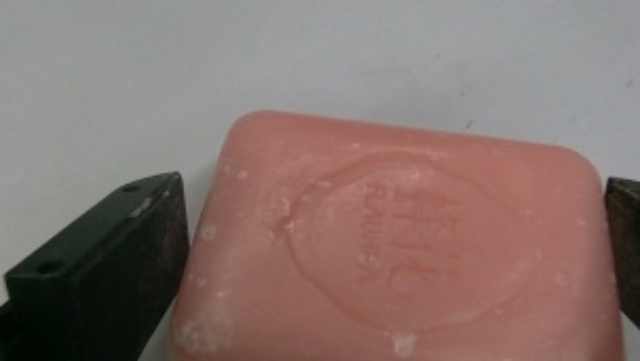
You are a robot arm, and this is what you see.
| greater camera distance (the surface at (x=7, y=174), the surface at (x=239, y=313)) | The surface at (x=7, y=174) |
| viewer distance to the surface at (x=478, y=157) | 8.1cm |
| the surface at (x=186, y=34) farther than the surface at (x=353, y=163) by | 6.0cm |
